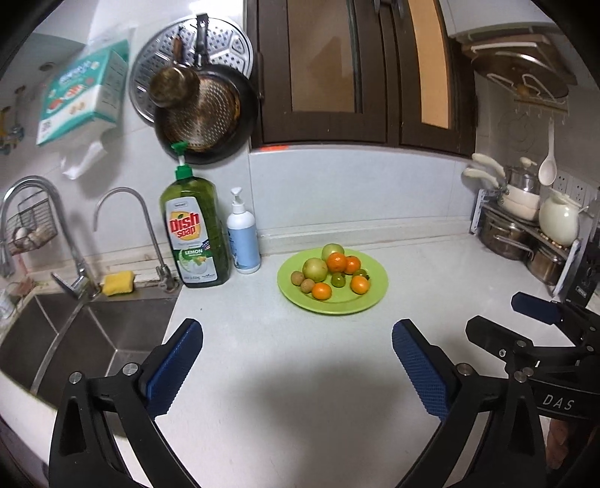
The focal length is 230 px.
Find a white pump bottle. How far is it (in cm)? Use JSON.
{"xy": [242, 234], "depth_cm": 45.1}
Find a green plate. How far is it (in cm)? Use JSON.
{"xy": [371, 297], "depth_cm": 39.5}
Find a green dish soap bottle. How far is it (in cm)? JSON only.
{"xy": [194, 234], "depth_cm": 39.7}
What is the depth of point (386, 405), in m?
0.229
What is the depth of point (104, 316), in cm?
45.2
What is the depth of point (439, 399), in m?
0.060
